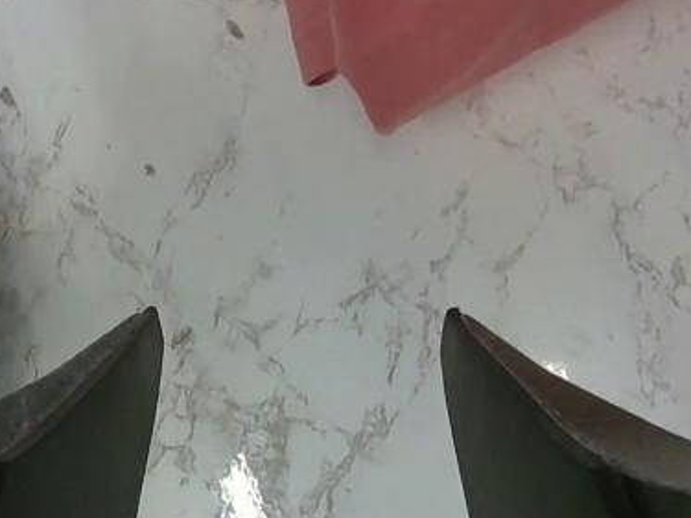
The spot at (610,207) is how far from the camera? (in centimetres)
Somewhere near 30.6 cm.
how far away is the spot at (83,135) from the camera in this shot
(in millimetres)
It's 356 mm away.
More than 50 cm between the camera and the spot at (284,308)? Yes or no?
No
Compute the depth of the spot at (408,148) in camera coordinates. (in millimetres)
Around 324 mm.
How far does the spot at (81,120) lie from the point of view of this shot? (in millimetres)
Somewhere near 357 mm.
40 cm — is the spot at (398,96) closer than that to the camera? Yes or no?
Yes
